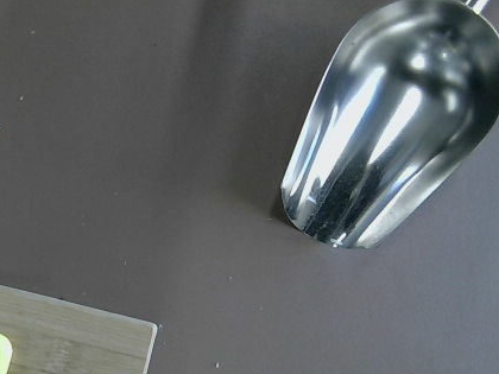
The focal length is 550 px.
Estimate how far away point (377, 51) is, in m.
0.31
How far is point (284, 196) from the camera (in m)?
0.33
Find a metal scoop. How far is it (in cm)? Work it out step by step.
Position in the image: (412, 92)
Opposite edges: (331, 64), (480, 139)
Span in the image = sqrt((480 - 331)^2 + (139 - 64)^2) = 167 px
Actual span ≈ 9.4 cm
Depth = focal length * actual span / span in the image = 550 * 9.4 / 167 = 31.0 cm
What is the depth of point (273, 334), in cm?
34.4
